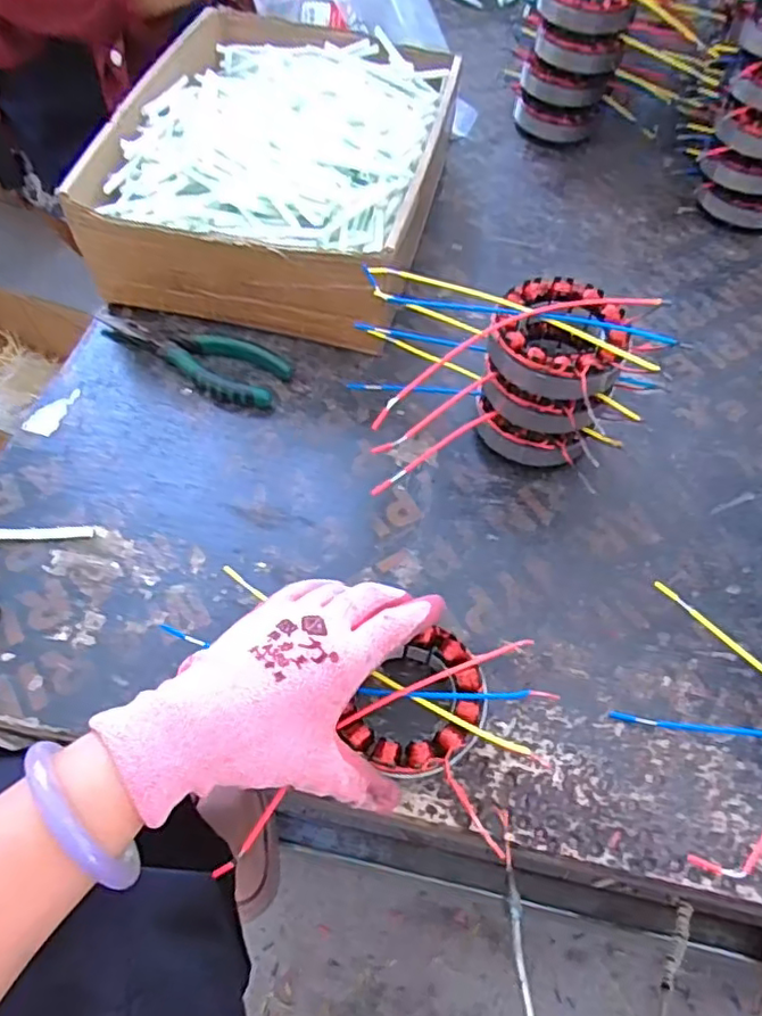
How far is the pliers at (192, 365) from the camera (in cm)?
50.7
